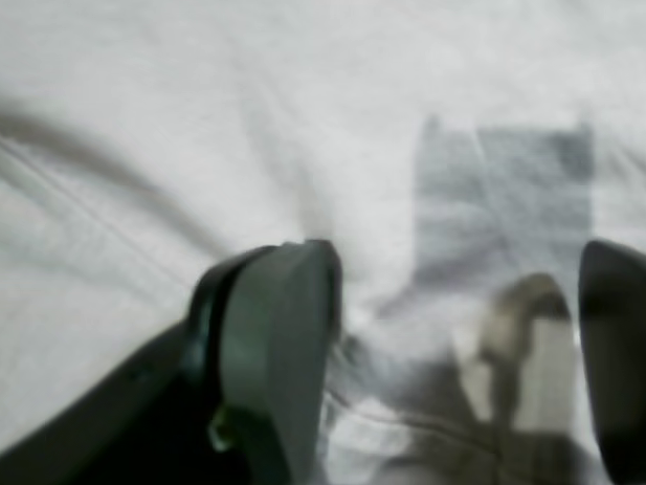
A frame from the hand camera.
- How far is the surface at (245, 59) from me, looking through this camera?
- 154 mm.
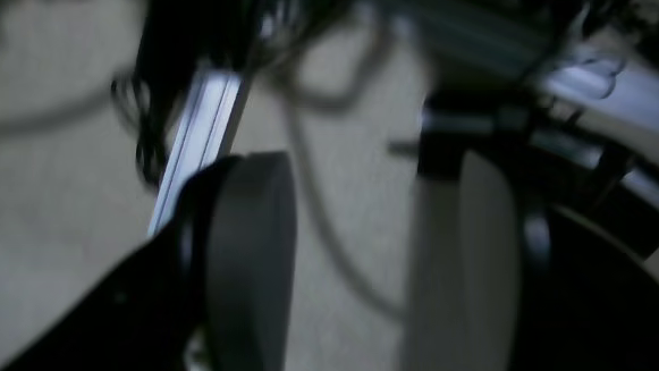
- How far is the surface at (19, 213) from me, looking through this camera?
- 266 mm.
